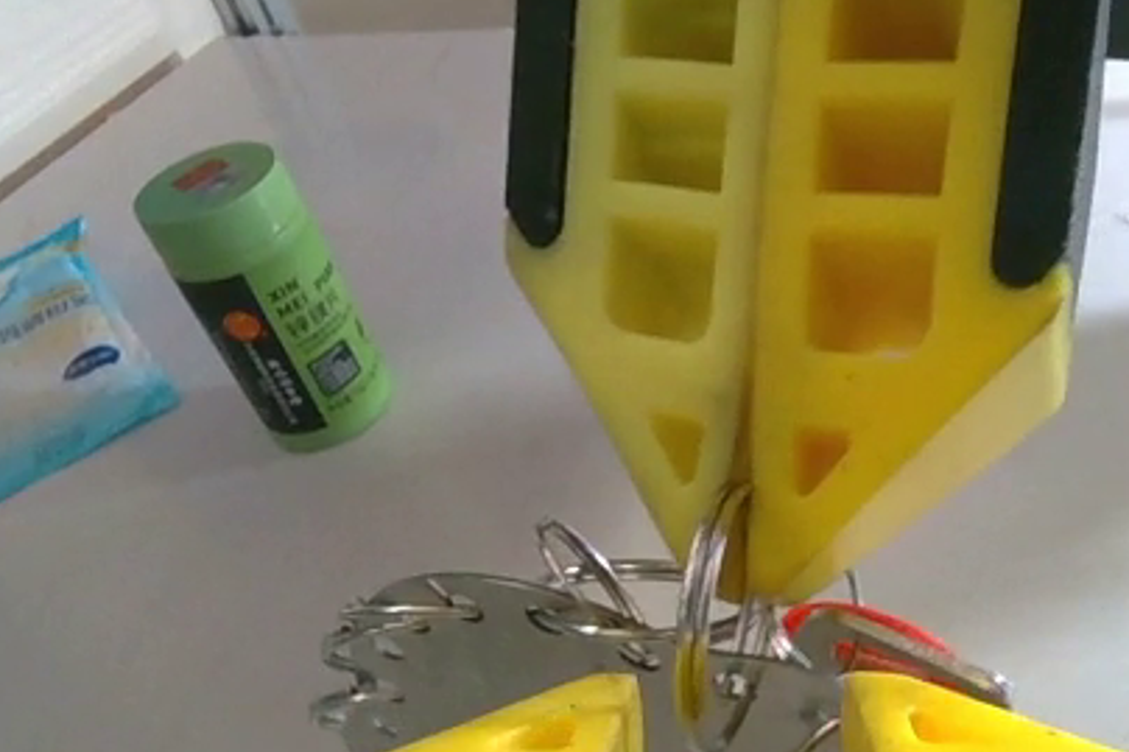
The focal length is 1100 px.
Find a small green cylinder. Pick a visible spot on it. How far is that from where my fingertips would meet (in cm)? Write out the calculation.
Where the fingertips would meet: pixel (741, 731), depth ≈ 9.4 cm
Small green cylinder: pixel (266, 297), depth ≈ 36.9 cm
Forward = object depth − fingertip depth = 36.9 − 9.4 = 27.5 cm
Right of the fingertips ≈ -15.5 cm
Down from the fingertips ≈ -4.3 cm
Straight-line distance = √(forward² + right² + down²) = √(27.5² + (-15.5)² + (-4.3)²) = 31.9 cm
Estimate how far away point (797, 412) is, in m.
0.092
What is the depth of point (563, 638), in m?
0.119
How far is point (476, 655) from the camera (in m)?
0.123
